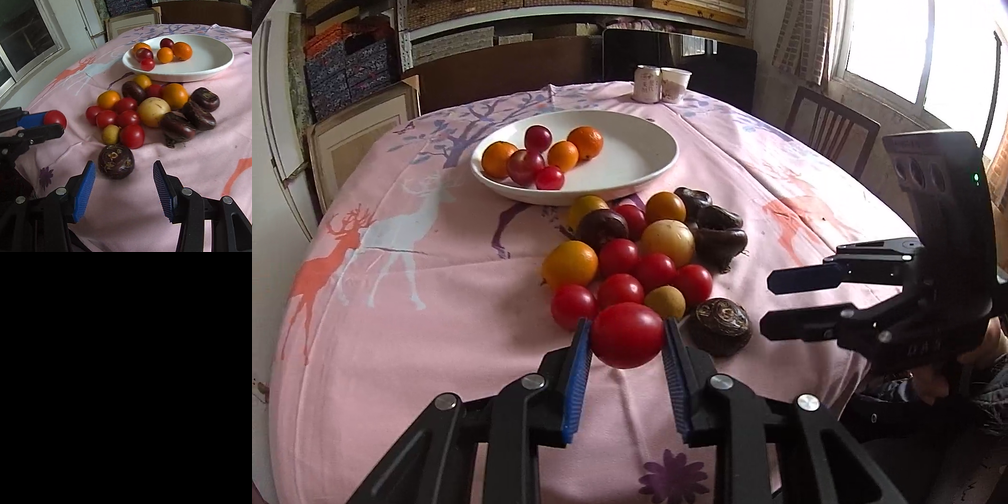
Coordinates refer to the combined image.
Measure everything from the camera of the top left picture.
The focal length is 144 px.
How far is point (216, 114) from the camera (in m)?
0.17
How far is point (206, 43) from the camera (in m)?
0.29
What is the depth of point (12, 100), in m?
0.89
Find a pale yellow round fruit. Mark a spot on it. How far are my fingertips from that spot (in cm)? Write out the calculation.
Where the fingertips would meet: at (126, 167), depth ≈ 12.9 cm
Pale yellow round fruit: at (153, 111), depth ≈ 17.5 cm
Ahead = object depth − fingertip depth = 17.5 − 12.9 = 4.6 cm
Right of the fingertips ≈ 3.5 cm
Down from the fingertips ≈ -5.6 cm
Straight-line distance = √(ahead² + right² + down²) = √(4.6² + 3.5² + (-5.6)²) = 8.0 cm
